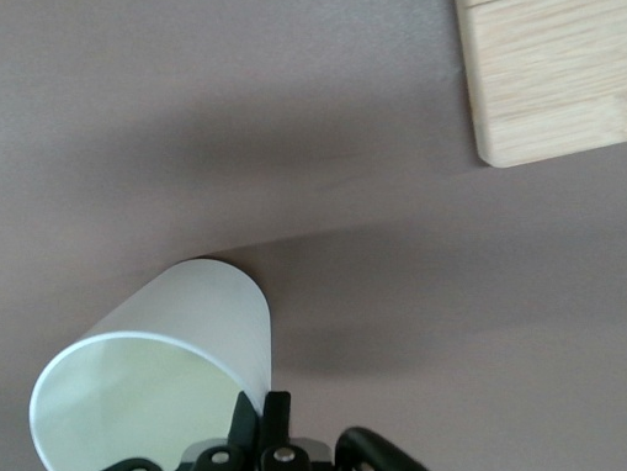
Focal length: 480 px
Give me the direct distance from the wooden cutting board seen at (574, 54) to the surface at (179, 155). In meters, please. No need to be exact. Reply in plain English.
distance from the wooden cutting board seen at (574, 54) to the surface at (179, 155) is roughly 0.15 m

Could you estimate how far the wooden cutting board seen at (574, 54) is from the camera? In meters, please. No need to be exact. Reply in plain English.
The camera sees the wooden cutting board seen at (574, 54) at a depth of 0.16 m.

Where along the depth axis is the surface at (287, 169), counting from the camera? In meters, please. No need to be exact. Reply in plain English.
In this image, the depth of the surface at (287, 169) is roughly 0.19 m.

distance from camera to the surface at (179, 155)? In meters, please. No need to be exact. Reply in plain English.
The surface at (179, 155) appears at a camera distance of 0.20 m.

